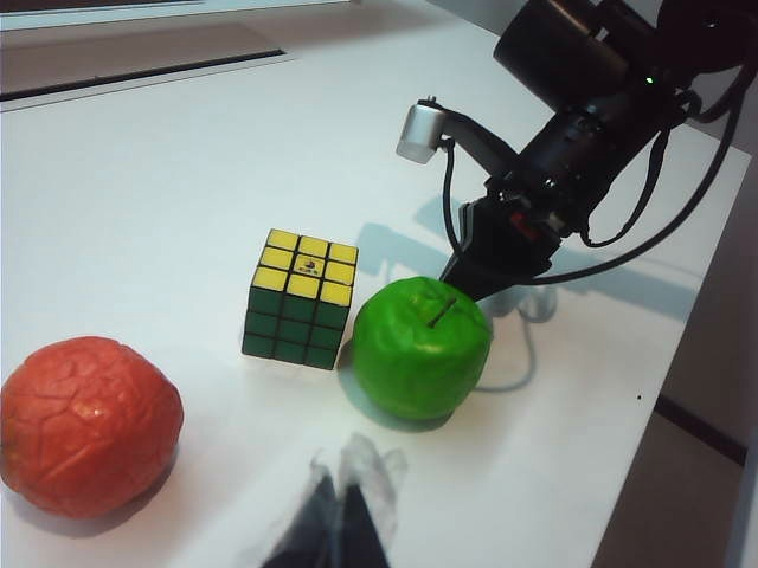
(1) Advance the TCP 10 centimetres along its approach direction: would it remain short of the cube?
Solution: Yes.
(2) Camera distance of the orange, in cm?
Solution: Maybe 20.8 centimetres.
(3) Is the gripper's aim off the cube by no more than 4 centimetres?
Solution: No.
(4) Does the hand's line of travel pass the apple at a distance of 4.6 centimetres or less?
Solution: No.
